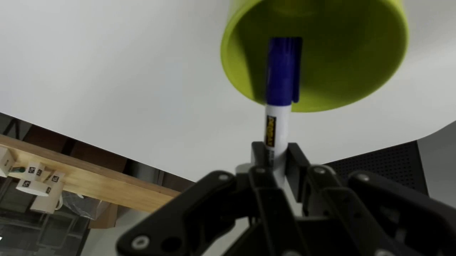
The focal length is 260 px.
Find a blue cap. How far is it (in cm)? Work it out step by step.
Position in the image: (284, 56)
Edges: (281, 105), (285, 37)
Apparent span = √((285 − 281)² + (105 − 37)²) = 68 px
Physical span ≈ 3.6 cm
Distance = focal length × physical span / apparent span = 260 × 3.6 / 68 = 13.8 cm
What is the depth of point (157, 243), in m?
0.082
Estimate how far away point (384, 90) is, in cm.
27.7
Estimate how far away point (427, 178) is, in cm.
59.8
